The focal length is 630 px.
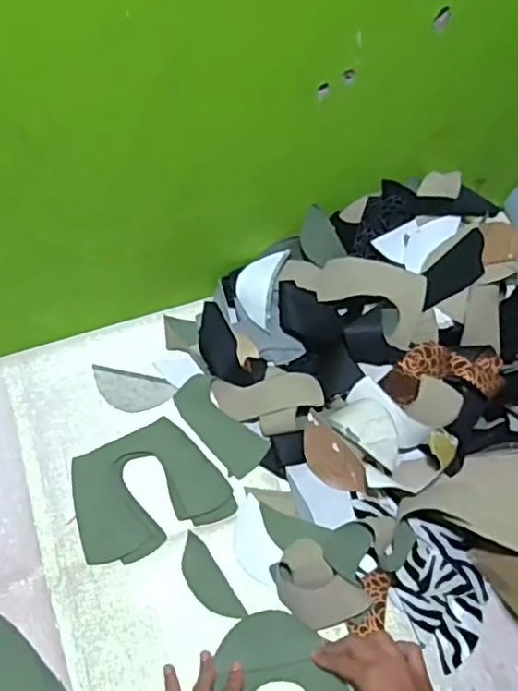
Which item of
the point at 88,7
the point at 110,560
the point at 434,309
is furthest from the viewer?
the point at 434,309

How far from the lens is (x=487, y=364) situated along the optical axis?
2.230 ft

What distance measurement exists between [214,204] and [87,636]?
18.05 inches

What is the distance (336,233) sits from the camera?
2.456ft

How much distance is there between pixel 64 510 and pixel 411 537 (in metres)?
0.371

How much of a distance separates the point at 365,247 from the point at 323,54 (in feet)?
0.730

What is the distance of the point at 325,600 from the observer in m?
0.588

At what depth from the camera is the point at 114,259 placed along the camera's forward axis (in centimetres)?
69.6

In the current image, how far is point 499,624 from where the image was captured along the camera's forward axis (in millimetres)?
612

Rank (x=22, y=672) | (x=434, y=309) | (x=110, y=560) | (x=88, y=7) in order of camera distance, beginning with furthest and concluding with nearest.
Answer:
(x=434, y=309) → (x=110, y=560) → (x=22, y=672) → (x=88, y=7)

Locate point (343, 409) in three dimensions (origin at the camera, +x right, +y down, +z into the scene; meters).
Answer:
(0.088, 0.069, 0.666)

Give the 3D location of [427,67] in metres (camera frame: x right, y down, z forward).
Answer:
(0.161, -0.265, 0.633)

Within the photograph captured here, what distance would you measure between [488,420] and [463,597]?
0.615 ft

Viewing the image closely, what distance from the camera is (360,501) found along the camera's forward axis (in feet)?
2.193

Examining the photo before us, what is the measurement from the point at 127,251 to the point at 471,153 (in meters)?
0.419

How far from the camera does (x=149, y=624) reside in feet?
1.967

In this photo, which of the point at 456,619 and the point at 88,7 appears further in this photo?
the point at 456,619

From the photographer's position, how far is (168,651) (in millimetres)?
588

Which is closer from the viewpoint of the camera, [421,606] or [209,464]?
[421,606]

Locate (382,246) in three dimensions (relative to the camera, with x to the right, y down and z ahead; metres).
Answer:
(0.138, -0.111, 0.727)

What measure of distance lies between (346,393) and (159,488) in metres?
0.229

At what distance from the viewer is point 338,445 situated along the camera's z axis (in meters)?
0.665
